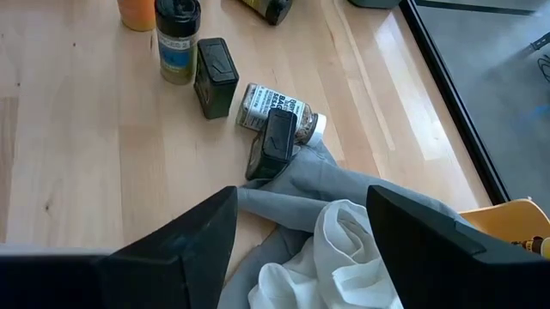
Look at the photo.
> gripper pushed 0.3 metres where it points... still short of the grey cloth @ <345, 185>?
No
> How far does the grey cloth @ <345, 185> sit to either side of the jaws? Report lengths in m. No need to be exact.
Right: 0.06 metres
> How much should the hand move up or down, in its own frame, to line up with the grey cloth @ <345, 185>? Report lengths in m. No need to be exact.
Down: 0.07 metres
